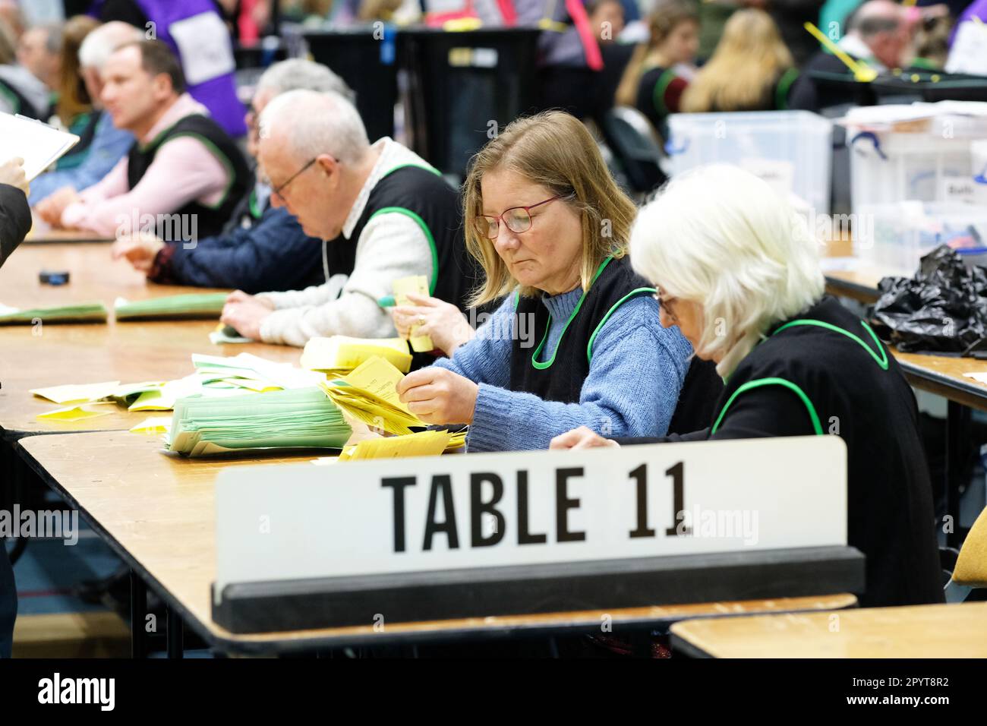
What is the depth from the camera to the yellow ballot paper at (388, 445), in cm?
449.6
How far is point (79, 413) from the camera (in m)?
5.624
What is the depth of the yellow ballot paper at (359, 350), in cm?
588.1
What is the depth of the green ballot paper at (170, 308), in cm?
769.7
